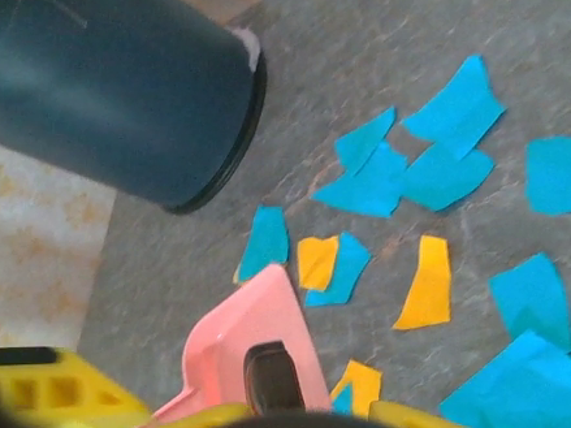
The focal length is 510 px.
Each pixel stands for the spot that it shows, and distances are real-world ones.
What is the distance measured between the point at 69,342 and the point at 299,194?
1.665ft

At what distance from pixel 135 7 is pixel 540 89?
14.21 inches

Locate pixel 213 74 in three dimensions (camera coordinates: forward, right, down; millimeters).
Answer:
(531, -73, -142)

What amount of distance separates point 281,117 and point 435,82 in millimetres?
185

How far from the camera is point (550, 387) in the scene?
256 millimetres

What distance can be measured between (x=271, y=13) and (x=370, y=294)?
1.300ft

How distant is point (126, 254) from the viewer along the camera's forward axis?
708 mm

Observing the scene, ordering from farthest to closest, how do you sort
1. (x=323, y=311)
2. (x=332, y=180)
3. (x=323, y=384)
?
(x=332, y=180) > (x=323, y=311) > (x=323, y=384)

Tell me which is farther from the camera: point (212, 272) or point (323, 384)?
point (212, 272)

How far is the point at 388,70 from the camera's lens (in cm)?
43.0

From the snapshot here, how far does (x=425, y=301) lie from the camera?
1.085 feet

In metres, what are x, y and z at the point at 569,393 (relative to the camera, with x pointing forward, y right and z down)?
(0.249, 0.145, 0.092)

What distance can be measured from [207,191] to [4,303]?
377 millimetres

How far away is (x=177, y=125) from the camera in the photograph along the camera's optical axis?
0.517 metres

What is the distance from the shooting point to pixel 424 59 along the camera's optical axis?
40.2 cm

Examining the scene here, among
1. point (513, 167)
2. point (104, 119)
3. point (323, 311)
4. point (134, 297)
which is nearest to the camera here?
point (513, 167)

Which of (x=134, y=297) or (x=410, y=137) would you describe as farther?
(x=134, y=297)

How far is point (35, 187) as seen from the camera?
0.773 meters

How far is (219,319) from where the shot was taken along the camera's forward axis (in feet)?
1.537

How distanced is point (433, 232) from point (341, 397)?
13.4 cm

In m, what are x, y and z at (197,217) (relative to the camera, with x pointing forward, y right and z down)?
(0.593, -0.101, 0.005)

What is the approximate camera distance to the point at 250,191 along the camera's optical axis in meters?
0.527

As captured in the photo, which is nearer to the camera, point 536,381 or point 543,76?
point 536,381
